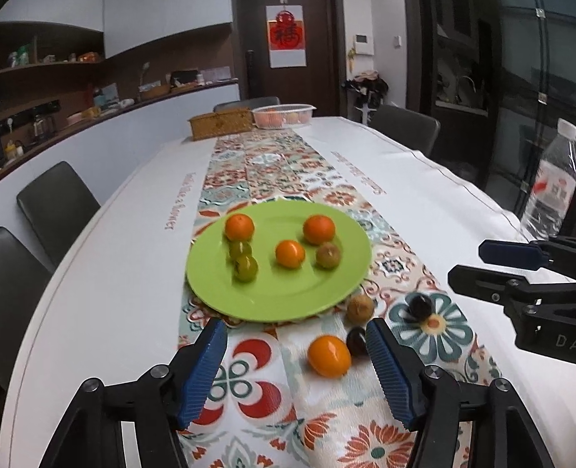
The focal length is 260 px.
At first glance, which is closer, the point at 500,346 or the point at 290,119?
the point at 500,346

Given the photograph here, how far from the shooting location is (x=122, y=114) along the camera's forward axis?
1450mm

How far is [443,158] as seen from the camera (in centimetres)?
196.5

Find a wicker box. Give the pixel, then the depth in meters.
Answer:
(220, 123), 0.949 meters

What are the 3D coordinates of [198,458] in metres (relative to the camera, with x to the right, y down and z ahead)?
(-0.070, 0.164, 0.127)

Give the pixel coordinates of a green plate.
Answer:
[283, 301]

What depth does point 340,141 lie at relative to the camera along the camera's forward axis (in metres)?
0.75

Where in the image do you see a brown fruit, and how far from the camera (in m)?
(359, 308), 0.214 m

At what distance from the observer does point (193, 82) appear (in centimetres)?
170.0

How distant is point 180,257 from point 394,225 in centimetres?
31.0

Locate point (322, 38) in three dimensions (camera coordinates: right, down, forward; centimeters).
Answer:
(30.7, -187.8, 190.6)

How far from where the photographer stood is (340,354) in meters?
0.18

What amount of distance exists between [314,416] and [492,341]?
193 millimetres

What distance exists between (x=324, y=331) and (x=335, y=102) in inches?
98.88

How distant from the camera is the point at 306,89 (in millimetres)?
2180

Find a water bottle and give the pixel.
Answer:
(551,184)

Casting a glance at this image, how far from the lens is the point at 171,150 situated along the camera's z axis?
0.90 m

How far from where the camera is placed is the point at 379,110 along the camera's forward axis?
885 millimetres

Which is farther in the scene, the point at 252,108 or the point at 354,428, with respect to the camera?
the point at 252,108

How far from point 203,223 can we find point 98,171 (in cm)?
123.8
